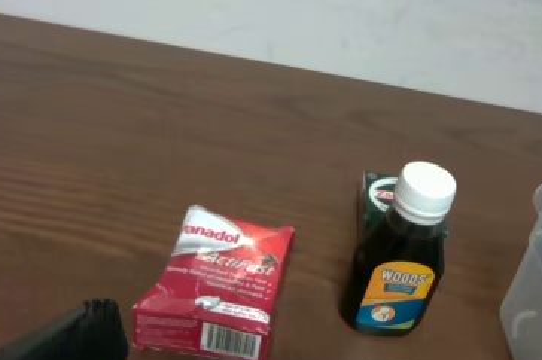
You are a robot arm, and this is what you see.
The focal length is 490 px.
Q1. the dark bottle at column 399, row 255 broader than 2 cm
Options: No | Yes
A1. Yes

